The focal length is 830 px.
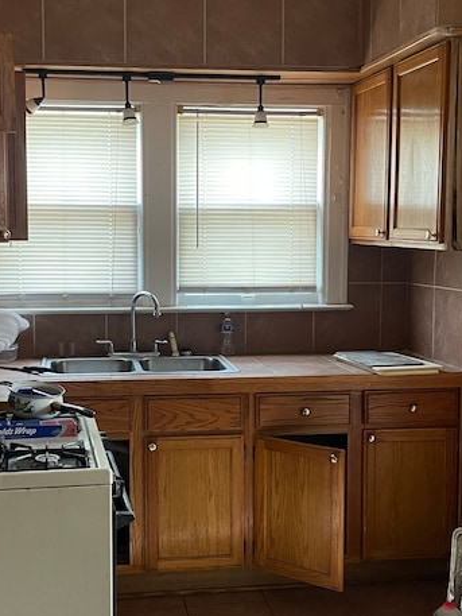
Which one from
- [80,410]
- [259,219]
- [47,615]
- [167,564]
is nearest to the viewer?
[47,615]

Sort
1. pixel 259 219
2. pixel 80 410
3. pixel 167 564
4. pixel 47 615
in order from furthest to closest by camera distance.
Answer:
pixel 259 219 → pixel 167 564 → pixel 80 410 → pixel 47 615

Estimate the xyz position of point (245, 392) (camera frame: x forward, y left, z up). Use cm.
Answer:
(336, -6, -34)

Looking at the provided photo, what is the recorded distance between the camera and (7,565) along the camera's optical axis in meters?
2.05

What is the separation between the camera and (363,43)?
371cm

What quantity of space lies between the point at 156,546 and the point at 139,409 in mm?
568

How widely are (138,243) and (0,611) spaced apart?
2.15 m

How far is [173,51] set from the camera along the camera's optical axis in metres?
3.55

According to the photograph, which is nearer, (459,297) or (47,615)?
(47,615)

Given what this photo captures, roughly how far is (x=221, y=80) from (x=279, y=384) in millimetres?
1451

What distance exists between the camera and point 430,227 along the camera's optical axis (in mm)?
3249

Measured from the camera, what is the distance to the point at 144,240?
3.89 meters

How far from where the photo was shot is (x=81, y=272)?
12.7 feet

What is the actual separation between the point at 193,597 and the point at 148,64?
7.37 ft

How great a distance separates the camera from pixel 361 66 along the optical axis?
3.72m

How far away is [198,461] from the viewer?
11.0 feet

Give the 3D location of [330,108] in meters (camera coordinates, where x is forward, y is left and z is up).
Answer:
(3.99, -0.47, 0.95)

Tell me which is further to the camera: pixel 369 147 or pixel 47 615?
pixel 369 147

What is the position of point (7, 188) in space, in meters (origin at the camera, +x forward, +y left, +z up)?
(3.29, 0.89, 0.48)

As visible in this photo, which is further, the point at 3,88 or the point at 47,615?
the point at 3,88

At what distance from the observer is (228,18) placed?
3.60 m

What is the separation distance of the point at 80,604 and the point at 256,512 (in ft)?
4.62

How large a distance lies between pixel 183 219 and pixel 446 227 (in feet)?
4.28
